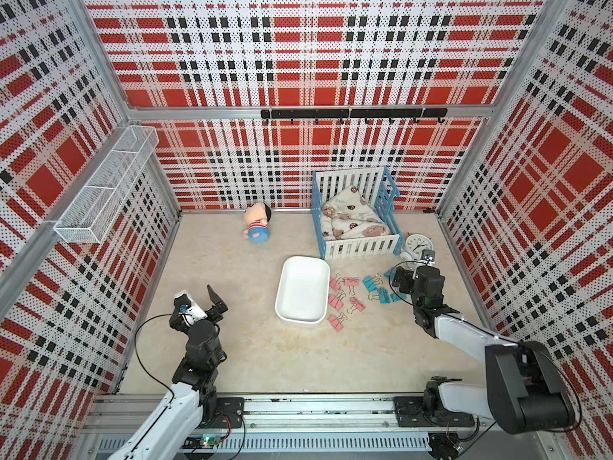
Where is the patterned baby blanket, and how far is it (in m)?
(346, 216), 1.192 m
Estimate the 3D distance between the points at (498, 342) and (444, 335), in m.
0.14
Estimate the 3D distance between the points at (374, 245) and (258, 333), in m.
0.52
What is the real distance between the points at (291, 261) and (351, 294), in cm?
24.1
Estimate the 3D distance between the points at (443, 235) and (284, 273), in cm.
68.3
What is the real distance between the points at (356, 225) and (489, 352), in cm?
67.3
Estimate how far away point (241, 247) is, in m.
1.11
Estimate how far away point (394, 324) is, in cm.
91.4
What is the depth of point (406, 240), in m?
1.06
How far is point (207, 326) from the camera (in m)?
0.63
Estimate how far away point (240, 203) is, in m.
1.28
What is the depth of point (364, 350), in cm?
85.9
